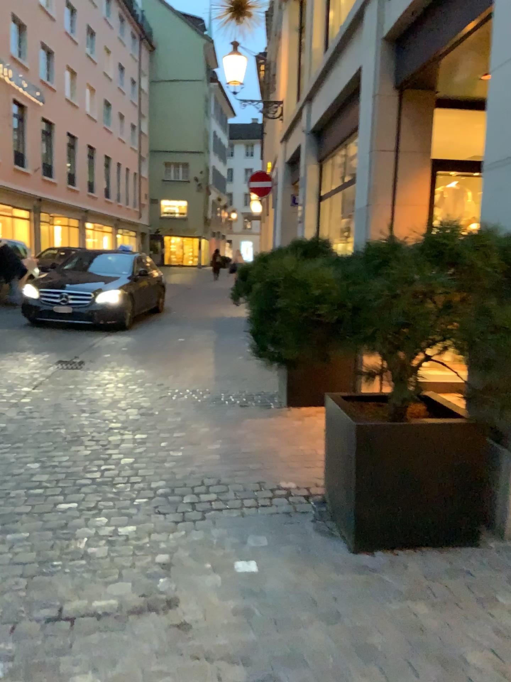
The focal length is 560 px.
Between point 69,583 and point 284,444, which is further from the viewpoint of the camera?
point 284,444

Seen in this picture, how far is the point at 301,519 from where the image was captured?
9.30 feet

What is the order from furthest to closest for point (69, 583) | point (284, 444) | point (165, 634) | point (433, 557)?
point (284, 444), point (433, 557), point (69, 583), point (165, 634)

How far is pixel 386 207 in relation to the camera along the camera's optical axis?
483cm

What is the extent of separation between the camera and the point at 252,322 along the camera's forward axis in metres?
2.75

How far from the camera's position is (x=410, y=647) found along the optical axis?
1894 mm

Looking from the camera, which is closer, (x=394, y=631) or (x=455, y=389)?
(x=394, y=631)

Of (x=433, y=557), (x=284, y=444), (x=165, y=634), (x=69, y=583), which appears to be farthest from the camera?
(x=284, y=444)

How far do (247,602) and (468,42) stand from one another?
359cm

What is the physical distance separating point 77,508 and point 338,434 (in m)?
1.39

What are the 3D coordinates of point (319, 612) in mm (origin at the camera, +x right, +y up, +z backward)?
(238, -1023, -2072)

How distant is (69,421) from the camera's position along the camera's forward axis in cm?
441

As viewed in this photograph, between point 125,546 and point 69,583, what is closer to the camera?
point 69,583

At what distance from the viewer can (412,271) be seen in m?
2.28

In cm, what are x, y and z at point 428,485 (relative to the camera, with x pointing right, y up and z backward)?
(77, -67, -250)

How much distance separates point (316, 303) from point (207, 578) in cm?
119

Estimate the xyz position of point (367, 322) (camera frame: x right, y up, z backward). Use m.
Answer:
(0.45, 0.04, -2.25)

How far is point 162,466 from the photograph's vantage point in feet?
11.5

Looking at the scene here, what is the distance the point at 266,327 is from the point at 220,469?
1217 millimetres

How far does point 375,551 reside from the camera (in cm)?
250

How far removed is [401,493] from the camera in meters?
2.50

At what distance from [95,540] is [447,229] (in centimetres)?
210

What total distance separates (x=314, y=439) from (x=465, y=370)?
183 cm
